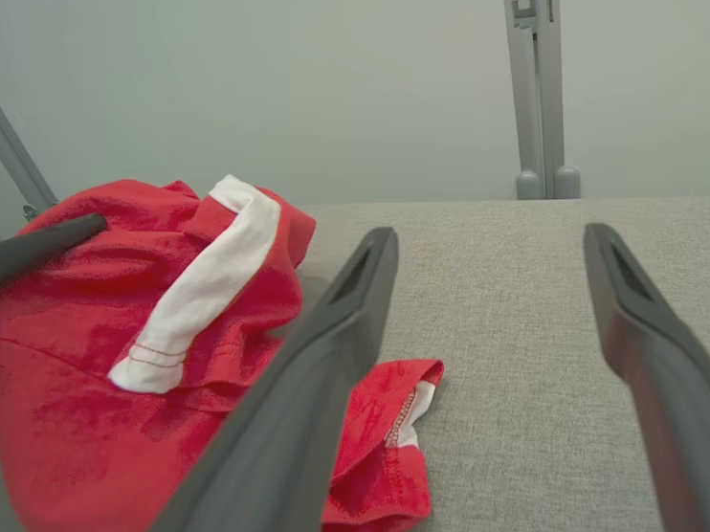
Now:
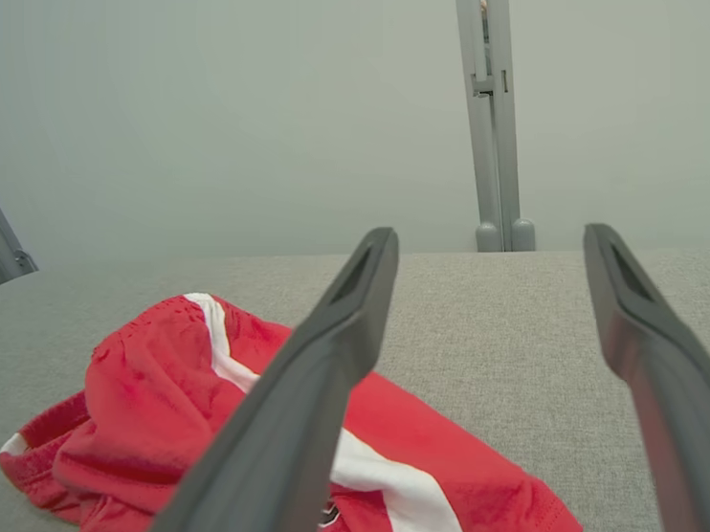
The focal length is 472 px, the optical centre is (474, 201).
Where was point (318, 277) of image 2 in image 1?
[348, 226]
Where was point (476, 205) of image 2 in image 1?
[516, 150]
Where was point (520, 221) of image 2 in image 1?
[564, 169]
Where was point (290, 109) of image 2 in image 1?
[315, 49]
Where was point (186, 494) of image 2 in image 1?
on the gripper
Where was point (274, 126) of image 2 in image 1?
[299, 68]
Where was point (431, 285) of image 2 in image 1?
[473, 236]
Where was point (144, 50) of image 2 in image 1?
out of view
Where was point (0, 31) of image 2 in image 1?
out of view
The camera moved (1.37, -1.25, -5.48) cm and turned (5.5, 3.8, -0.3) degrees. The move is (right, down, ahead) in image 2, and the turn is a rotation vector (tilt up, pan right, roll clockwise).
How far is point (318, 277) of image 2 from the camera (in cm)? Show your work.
In image 1: (348, 226)
Lens distortion: small
Corrected for the turn = (348, 226) rotated by (-5.5, -3.8, 0.3) degrees = (312, 272)
Parallax in x = 312 − 318 = -6 px, too small to triangulate
Depth ≈ 47.1 cm
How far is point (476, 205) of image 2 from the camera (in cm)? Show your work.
In image 1: (516, 150)
Lens distortion: small
Corrected for the turn = (516, 150) rotated by (-5.5, -3.8, 0.3) degrees = (485, 196)
Parallax in x = 485 − 476 = 9 px, too small to triangulate
Depth ≈ 79.7 cm
